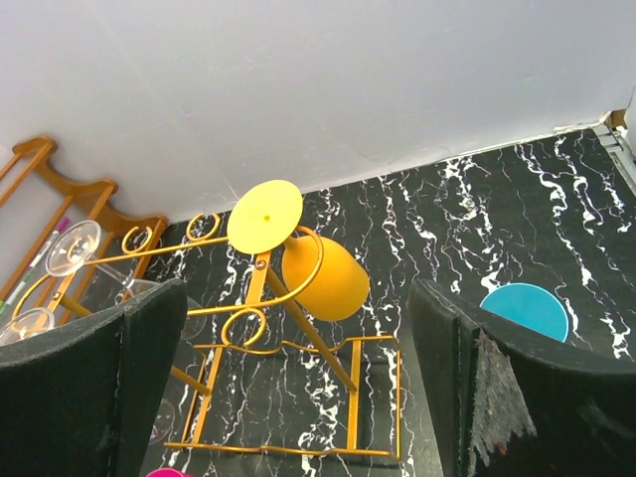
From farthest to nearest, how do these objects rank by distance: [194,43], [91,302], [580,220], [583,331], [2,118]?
1. [91,302]
2. [2,118]
3. [194,43]
4. [580,220]
5. [583,331]

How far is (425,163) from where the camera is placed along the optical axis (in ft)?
2.568

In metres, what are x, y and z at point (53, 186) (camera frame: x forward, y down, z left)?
(0.887, -0.128, 0.609)

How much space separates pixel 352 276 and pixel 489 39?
47.5 centimetres

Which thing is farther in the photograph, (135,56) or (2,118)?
(2,118)

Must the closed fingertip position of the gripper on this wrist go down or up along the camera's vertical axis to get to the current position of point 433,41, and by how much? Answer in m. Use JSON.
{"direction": "up", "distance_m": 0.340}

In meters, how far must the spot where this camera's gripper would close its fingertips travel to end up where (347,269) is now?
0.262

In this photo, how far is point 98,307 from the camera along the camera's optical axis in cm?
85.9

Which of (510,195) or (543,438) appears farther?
(510,195)

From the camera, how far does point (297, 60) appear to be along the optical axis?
658 millimetres

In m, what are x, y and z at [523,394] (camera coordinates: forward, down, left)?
(0.072, 0.028, -0.038)

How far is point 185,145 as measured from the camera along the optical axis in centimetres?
80.4

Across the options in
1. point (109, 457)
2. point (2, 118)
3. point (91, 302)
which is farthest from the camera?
point (91, 302)

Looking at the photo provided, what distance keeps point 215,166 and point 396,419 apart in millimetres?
610

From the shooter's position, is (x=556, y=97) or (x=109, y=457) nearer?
(x=109, y=457)

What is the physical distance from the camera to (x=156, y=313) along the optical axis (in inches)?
4.73

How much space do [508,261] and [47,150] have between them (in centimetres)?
88.8

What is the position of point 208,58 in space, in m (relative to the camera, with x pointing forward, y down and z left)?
(0.663, -0.314, 0.189)

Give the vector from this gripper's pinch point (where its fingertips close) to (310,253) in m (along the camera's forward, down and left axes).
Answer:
(0.233, -0.005, 0.000)

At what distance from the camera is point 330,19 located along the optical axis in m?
0.606

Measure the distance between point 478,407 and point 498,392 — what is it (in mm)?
12

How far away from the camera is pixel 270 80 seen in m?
0.690

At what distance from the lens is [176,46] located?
650 millimetres

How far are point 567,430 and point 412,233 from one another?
647 millimetres

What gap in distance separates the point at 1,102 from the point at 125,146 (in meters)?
0.227

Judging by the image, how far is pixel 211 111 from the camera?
742 mm

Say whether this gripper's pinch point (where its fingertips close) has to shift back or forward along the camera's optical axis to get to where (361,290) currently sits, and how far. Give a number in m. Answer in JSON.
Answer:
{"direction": "forward", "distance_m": 0.280}
